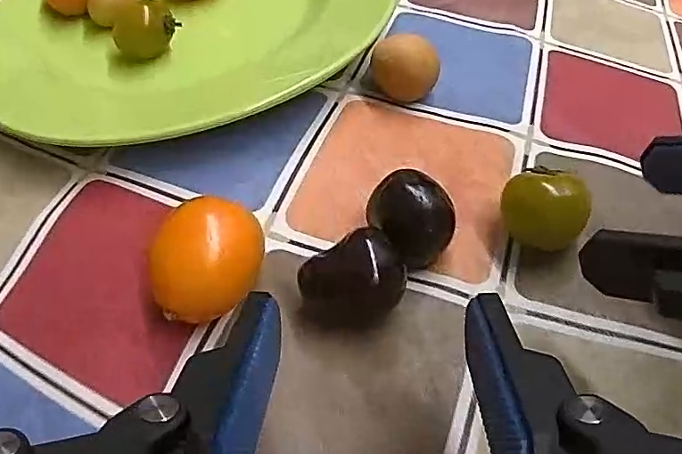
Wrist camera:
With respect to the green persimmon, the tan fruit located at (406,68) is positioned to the left in the frame.
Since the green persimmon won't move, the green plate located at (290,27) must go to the right in the image to meet it.
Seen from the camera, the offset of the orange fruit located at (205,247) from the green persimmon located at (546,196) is 9 cm to the left, 1 cm down and 2 cm back.
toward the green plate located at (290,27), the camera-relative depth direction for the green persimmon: farther
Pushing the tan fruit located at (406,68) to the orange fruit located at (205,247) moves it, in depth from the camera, closer
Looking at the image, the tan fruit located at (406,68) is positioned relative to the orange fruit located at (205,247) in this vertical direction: up.
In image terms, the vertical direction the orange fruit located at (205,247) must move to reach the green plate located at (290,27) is up.
